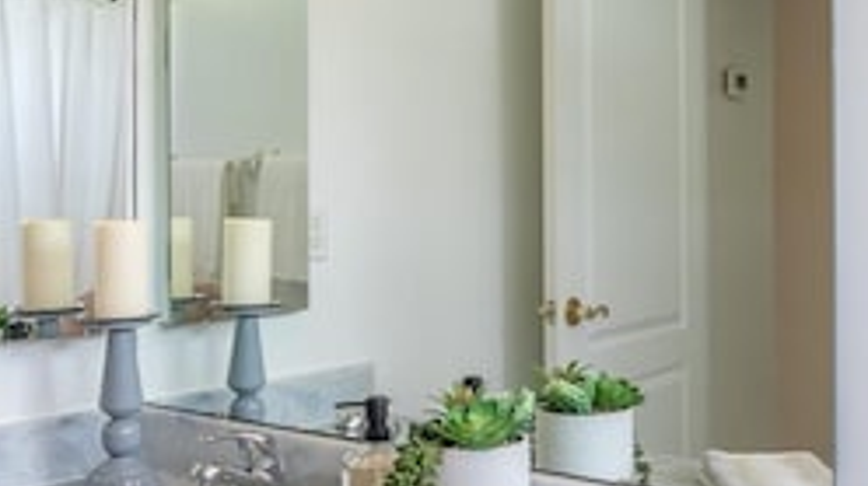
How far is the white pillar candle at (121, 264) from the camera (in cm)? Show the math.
Edges: (121, 218), (122, 320)
Real size ≈ 14.7 cm
Size in pixels = √((122 - 121)² + (320 - 218)²) = 102 px
Focal length ≈ 1110 px
Distance from the camera = focal length × real size / size in pixels = 1110 × 14.7 / 102 = 160.0 cm
